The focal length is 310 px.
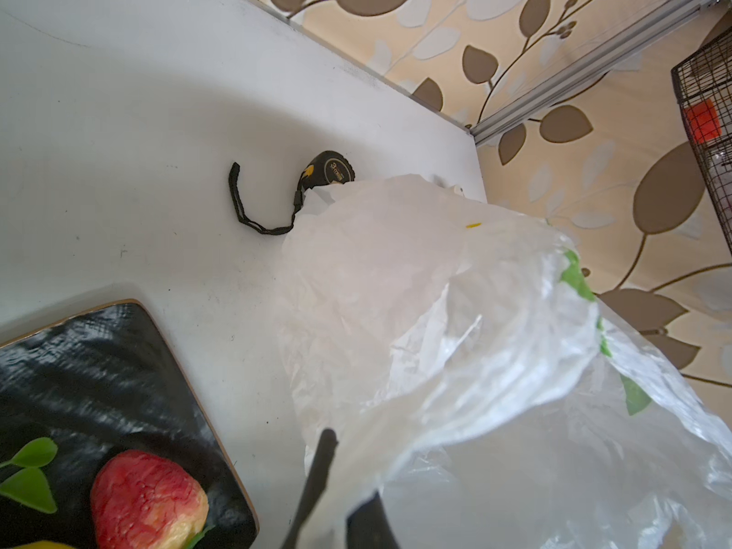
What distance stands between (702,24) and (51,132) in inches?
34.30

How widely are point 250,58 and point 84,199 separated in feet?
0.795

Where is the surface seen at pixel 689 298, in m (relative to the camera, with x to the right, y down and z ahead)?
(0.521, 0.036, 0.537)

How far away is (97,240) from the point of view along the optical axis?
0.217 metres

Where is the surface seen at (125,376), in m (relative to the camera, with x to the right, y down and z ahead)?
(-0.167, 0.066, 0.199)

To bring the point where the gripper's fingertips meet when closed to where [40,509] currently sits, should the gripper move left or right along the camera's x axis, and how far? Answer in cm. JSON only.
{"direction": "left", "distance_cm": 17.4}

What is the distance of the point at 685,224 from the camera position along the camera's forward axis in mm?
543

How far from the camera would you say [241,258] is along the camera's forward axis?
0.291m

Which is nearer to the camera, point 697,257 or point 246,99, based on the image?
point 246,99

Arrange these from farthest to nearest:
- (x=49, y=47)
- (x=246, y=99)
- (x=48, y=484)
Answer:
(x=246, y=99) → (x=49, y=47) → (x=48, y=484)

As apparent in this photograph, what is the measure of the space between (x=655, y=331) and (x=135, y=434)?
750mm

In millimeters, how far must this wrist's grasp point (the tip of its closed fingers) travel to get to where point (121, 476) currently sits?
177

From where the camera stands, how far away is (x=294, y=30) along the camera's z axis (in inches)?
16.35

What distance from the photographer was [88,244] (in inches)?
8.39

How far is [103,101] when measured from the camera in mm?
239

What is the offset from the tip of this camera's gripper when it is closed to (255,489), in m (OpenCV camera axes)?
(-0.088, 0.122, 0.162)

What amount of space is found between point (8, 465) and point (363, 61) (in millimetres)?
595

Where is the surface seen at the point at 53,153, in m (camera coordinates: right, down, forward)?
(-0.233, -0.085, 0.210)

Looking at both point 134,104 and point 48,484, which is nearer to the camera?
point 48,484

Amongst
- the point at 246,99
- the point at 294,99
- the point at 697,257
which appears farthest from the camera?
the point at 697,257

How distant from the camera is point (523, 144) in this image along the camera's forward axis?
0.723 meters

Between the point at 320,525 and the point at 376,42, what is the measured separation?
1.932ft

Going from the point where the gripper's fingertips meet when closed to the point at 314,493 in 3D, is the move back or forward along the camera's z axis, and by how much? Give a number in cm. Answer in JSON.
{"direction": "back", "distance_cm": 2.6}

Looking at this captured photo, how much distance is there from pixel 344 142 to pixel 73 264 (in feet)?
1.094

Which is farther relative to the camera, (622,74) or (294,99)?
(622,74)

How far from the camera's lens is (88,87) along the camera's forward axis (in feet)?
0.769

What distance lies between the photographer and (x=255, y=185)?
320 mm
